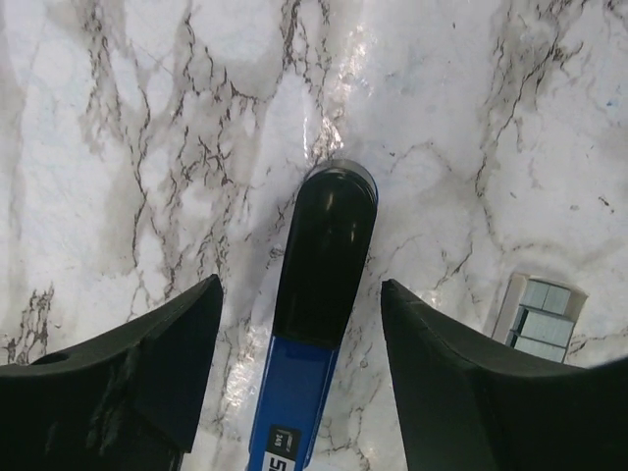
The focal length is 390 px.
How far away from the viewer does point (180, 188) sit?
0.615 ft

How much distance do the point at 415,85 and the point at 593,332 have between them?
0.482 feet

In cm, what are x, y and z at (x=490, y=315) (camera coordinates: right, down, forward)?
(8.5, 3.7, 18.7)

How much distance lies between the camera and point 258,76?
18.1 centimetres

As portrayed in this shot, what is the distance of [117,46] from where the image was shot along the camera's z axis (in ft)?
0.598

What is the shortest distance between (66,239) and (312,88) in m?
0.144

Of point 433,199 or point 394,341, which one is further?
point 433,199

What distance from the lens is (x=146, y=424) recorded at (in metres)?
0.084

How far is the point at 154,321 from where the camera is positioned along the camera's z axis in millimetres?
99

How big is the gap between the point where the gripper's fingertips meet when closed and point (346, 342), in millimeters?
57

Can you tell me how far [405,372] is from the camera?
0.356ft

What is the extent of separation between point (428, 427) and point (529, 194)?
0.445ft

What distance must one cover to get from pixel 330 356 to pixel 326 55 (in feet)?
0.441

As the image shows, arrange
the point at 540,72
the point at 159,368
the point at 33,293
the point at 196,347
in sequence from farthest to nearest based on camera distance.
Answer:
1. the point at 33,293
2. the point at 540,72
3. the point at 196,347
4. the point at 159,368

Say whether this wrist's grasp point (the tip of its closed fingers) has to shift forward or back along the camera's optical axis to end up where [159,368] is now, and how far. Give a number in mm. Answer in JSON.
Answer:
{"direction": "back", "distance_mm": 59}

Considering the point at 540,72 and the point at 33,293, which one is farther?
the point at 33,293

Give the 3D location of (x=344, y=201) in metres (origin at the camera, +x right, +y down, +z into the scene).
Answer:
(0.009, -0.012, 0.123)

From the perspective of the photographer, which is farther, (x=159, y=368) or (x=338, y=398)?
(x=338, y=398)

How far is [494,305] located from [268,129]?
0.138 meters

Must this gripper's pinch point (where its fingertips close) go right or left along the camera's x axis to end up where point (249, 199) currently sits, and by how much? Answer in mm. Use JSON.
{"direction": "left", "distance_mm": 26}

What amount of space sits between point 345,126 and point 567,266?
12.6 centimetres

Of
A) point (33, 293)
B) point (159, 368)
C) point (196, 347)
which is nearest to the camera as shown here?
point (159, 368)

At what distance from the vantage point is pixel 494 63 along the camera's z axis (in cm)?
17.5

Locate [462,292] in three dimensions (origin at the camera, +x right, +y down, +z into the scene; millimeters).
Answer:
(71, 26, 186)

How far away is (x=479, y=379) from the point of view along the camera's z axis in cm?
6.0

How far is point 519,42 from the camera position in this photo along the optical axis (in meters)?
0.174

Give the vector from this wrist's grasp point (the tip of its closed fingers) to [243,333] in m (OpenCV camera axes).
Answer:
(-0.030, 0.028, 0.044)
